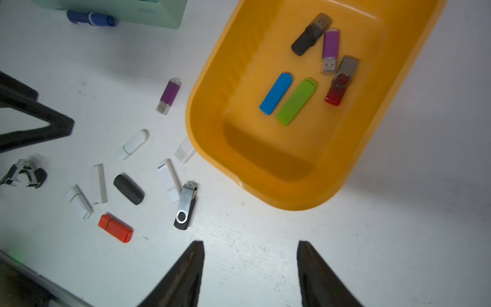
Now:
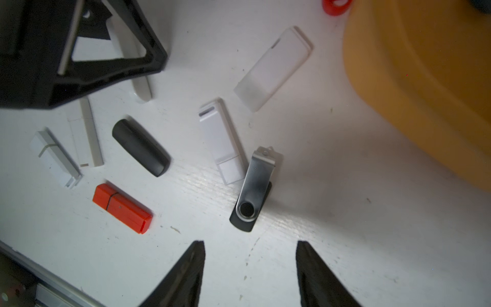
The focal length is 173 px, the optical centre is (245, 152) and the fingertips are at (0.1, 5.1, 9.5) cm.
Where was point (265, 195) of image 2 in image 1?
[190, 206]
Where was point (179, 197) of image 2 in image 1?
[148, 216]
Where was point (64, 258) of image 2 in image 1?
[73, 273]
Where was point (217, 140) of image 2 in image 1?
[166, 180]
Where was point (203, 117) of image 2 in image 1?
[160, 168]
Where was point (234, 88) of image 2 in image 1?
[174, 153]
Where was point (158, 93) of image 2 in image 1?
[139, 159]
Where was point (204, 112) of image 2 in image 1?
[160, 166]
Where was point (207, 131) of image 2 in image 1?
[161, 176]
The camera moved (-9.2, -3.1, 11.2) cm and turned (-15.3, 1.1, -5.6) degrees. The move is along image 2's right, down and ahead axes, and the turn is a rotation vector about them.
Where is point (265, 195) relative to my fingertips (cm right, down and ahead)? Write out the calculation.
In image 1: (190, 206)
Lens distortion: small
Corrected for the turn = (190, 206) rotated by (15.3, -1.1, 5.6) degrees = (186, 153)
Parallax in x = 186 − 265 = -79 px
Pixels from centre = 186 − 245 = -59 px
Depth = (focal length × move right − pixels from centre × move ahead) / parallax = (173 × (-9.2) − (-59) × 11.2) / (-79) = (-1591.6 − (-660.8)) / (-79) = -930.8 / (-79) = 11.8 cm
Right of the camera ≈ 1.4 cm
Down from the camera ≈ 2.7 cm
Offset = (right, down, depth) − fingertips = (1.4, 2.7, 11.8) − (0.1, 5.1, 9.5) = (1.3, -2.4, 2.3) cm
Between the fingers? no
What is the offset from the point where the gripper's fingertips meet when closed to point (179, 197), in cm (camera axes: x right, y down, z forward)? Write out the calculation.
In image 1: (148, 216)
Lens distortion: small, but non-square pixels can throw off triangulation
Depth ≈ 14.1 cm
Right of the camera ≈ -5.4 cm
Down from the camera ≈ 3.4 cm
Offset = (right, down, depth) − fingertips = (-5.4, 3.4, 14.1) − (0.1, 5.1, 9.5) = (-5.5, -1.7, 4.6) cm
Between the fingers? no
